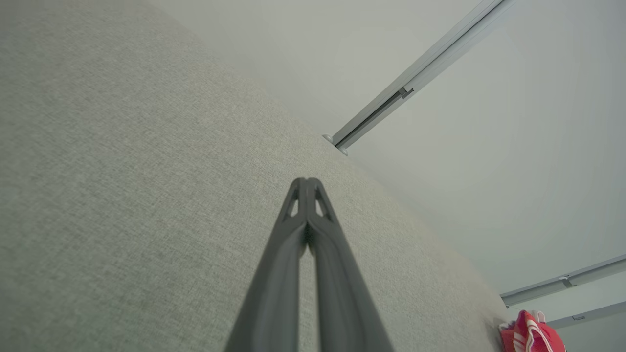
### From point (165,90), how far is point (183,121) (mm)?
45 millimeters.

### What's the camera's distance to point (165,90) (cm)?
24.6 centimeters.

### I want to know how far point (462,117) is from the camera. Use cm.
66.4 centimeters.

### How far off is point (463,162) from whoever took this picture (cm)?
74.0 centimeters.

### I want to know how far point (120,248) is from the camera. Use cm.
14.4 centimeters.

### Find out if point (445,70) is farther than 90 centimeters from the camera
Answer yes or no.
No.

